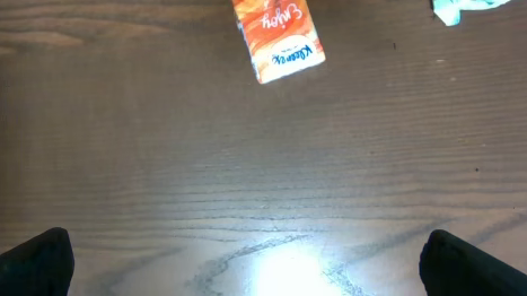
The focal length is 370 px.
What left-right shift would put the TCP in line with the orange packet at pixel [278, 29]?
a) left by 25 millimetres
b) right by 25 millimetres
b
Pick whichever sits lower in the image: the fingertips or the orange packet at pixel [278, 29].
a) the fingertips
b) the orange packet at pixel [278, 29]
a
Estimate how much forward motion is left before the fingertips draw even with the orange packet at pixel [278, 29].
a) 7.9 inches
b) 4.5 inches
a
